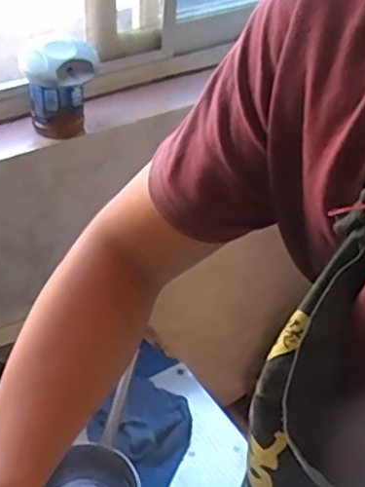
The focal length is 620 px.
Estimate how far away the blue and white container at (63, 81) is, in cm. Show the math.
Opposite edges: (58, 35), (58, 140)
True span ~ 16.8 cm
Span in the image = 140 - 35 = 105 px
Depth = focal length * true span / span in the image = 620 * 16.8 / 105 = 99.2 cm
